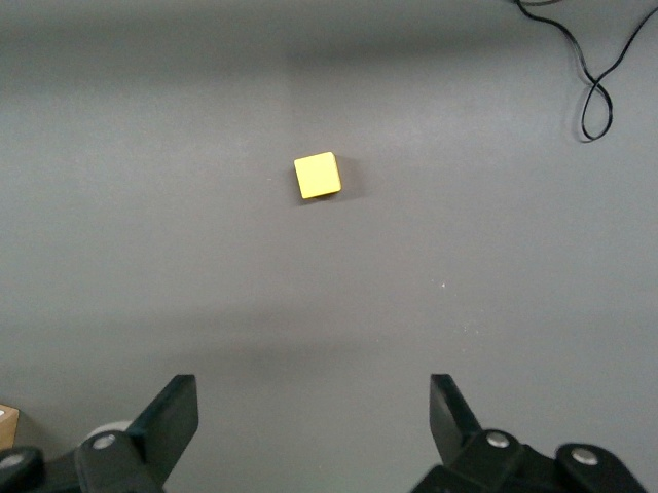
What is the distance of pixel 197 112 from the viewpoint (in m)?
0.547

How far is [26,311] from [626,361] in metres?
0.895

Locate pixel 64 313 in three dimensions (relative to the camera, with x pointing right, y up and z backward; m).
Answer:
(-0.408, -0.100, -0.601)

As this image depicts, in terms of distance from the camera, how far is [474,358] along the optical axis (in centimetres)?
57.6

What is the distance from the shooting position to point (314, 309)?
1.898 feet

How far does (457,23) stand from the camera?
51.3 cm

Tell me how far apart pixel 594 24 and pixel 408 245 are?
36.8cm

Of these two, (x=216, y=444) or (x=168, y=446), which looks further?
(x=216, y=444)

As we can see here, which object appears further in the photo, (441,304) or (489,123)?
(441,304)

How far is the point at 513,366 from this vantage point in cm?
57.4

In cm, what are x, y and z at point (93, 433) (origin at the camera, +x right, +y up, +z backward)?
(-38.1, -29.7, -62.8)

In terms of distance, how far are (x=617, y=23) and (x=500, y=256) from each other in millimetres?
329

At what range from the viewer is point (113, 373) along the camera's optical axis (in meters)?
0.611

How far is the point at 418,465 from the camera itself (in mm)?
606

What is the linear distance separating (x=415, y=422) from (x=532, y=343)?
0.677ft

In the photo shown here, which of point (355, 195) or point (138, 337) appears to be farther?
point (138, 337)

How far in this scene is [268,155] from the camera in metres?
0.550
